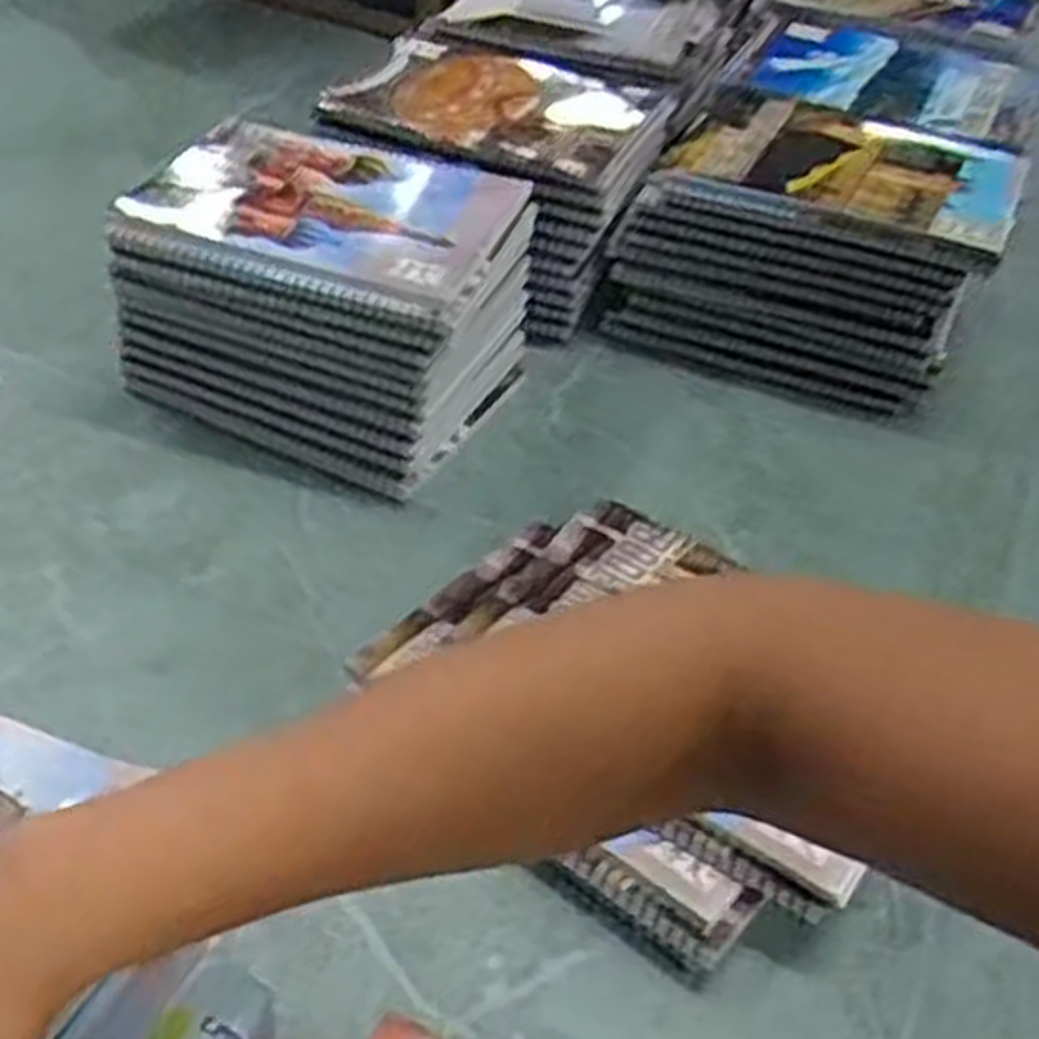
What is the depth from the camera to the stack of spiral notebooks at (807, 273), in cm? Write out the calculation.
Opposite edges: (645, 180), (992, 271)
Real size across the line of sight ≈ 23.3 cm
Apparent size = √((992 - 645)² + (271 - 180)²) = 359 px
Focal length ≈ 1330 px
Depth = focal length · real size / apparent size = 1330 · 23.3 / 359 = 86.3 cm
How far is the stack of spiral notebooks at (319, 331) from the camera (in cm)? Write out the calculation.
Opposite edges: (114, 298), (528, 298)
Real size across the line of sight ≈ 24.1 cm
Apparent size = 528 - 114 = 414 px
Depth = focal length · real size / apparent size = 1330 · 24.1 / 414 = 77.4 cm
